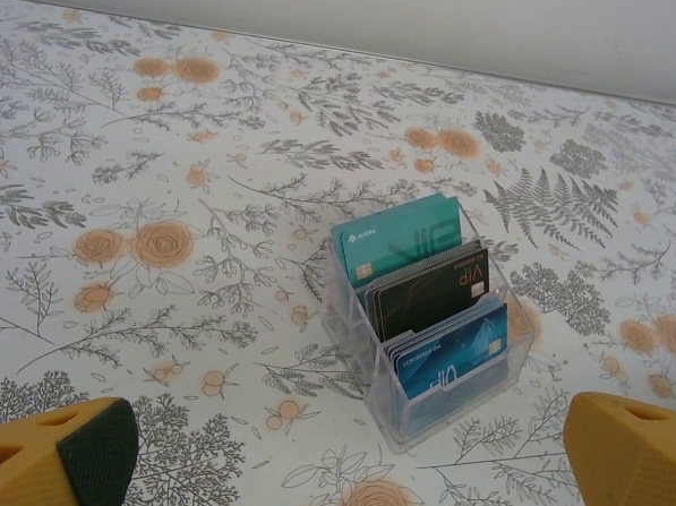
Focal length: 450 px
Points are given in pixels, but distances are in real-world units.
Now find how far pixel x=2, y=461 is from pixel x=579, y=370.
From pixel x=579, y=370 to pixel x=2, y=461 it is 34 centimetres.
Camera distance of pixel x=25, y=166?
As far as I can tell, pixel x=25, y=166 is 32 centimetres from the camera.
what depth is pixel x=168, y=341 at
Looking through the camera, pixel x=168, y=341 is about 27 centimetres away.
